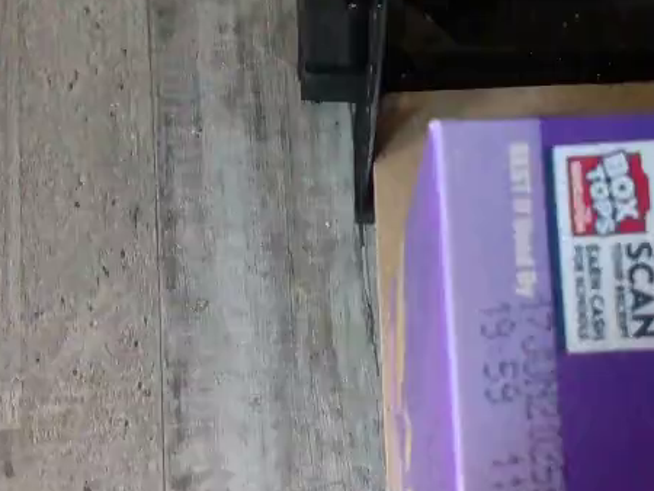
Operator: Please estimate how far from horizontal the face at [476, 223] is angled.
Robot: about 7 deg
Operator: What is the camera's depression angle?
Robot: about 79 deg
